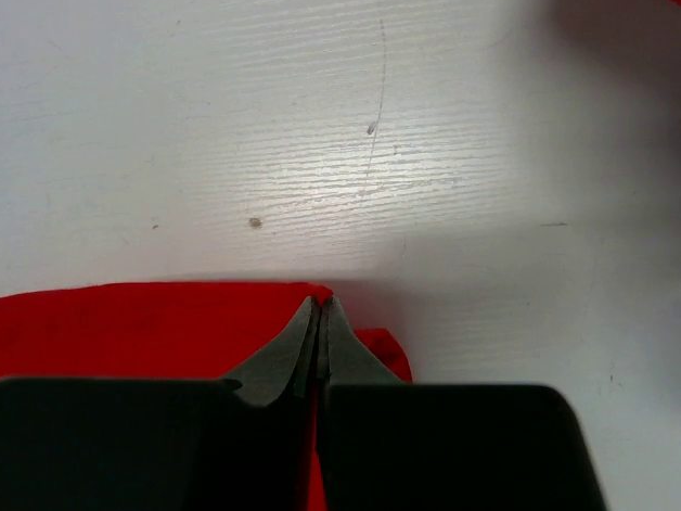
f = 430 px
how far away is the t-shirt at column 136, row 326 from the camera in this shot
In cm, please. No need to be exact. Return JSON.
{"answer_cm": 22}

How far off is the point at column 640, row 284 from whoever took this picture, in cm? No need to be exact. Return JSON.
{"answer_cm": 19}

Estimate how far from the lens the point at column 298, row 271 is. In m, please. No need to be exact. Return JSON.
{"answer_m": 0.21}

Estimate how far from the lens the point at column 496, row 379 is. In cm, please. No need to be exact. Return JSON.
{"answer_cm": 20}

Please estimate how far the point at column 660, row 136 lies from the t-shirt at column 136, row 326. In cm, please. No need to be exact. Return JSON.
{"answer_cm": 27}

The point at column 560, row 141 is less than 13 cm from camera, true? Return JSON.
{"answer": false}

